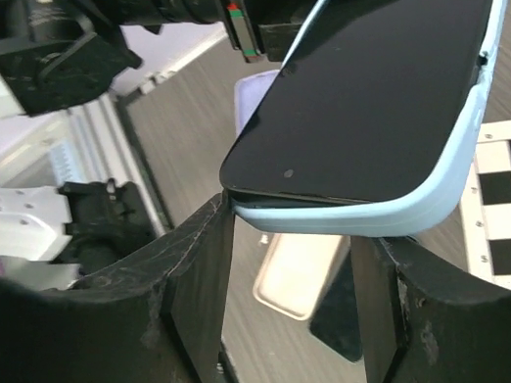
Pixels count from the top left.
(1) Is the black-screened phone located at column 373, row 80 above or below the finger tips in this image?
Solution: above
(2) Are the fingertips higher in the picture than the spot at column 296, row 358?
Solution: yes
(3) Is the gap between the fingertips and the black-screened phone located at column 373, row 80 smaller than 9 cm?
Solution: yes
